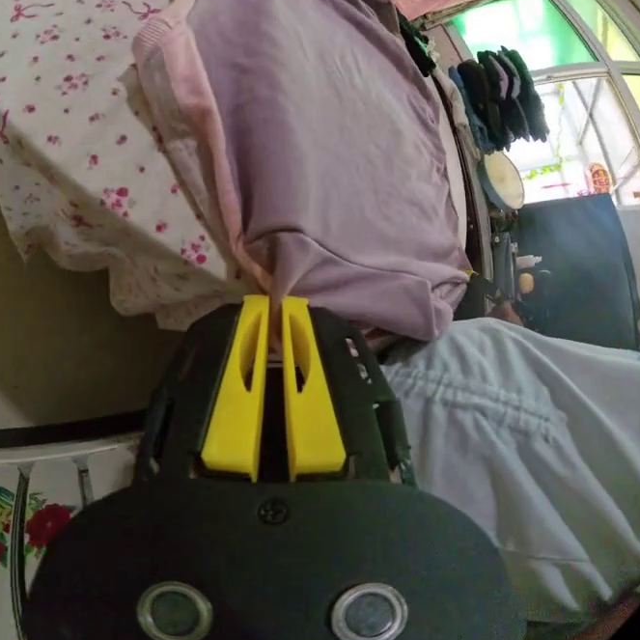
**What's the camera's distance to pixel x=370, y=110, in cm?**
29.7cm

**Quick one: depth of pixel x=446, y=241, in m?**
0.480m

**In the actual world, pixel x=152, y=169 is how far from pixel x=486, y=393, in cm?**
28.5cm

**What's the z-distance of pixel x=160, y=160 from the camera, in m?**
0.122m

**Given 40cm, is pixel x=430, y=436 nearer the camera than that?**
yep

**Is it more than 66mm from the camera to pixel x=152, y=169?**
yep

